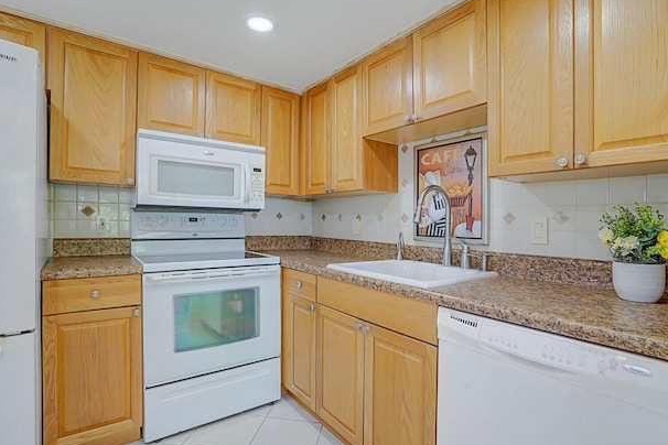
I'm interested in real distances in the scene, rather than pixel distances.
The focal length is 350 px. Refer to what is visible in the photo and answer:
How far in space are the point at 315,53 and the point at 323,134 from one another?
21.2 inches

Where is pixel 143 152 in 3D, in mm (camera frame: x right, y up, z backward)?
(-1033, 380, -1900)

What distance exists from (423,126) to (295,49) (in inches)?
34.3

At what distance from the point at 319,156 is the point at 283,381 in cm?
149

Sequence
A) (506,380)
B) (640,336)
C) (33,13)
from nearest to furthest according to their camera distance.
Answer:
(640,336) → (506,380) → (33,13)

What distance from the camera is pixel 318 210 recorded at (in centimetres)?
296

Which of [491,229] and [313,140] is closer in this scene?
[491,229]

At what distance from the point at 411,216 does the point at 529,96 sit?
987mm

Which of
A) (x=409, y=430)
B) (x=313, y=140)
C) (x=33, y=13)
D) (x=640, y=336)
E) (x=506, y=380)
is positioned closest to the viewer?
(x=640, y=336)

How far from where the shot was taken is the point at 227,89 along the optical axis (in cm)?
233

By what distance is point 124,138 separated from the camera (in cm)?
200

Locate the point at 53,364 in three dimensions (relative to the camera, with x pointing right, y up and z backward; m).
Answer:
(-1.23, -0.62, -1.54)

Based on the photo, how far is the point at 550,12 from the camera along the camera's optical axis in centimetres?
124

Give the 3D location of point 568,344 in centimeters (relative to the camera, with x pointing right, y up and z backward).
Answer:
(59, -31, -90)

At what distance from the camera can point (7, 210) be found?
4.22ft

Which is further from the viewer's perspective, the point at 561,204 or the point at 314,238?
the point at 314,238

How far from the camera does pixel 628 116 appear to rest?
106 cm

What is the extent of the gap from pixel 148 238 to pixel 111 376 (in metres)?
0.88

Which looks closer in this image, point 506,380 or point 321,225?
point 506,380

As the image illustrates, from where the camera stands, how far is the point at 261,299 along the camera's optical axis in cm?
208

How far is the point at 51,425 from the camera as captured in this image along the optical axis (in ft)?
5.07

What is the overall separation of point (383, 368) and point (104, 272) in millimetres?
1347

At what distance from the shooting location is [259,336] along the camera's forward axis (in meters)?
2.08
